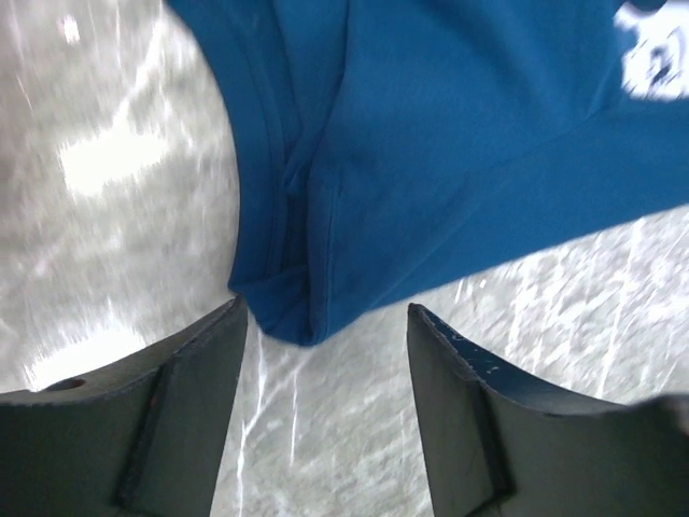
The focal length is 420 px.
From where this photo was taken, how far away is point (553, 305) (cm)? approx. 30 centimetres
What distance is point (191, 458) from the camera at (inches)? approx. 4 inches
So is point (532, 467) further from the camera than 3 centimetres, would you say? yes
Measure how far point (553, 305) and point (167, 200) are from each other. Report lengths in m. approx. 0.27 metres
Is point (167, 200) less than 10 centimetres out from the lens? no
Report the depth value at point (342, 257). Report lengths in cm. approx. 21 centimetres
